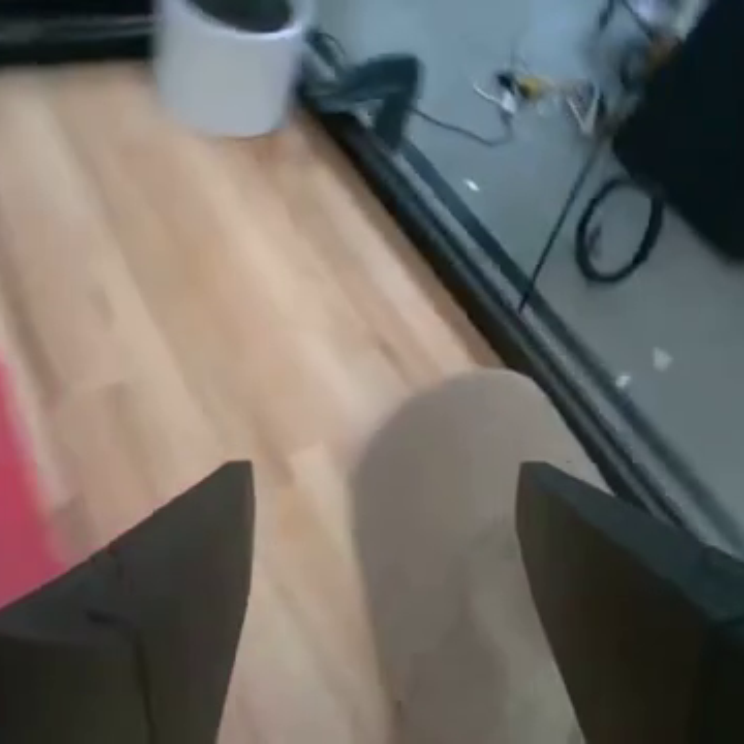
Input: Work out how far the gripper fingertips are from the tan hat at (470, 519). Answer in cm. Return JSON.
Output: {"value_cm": 20}
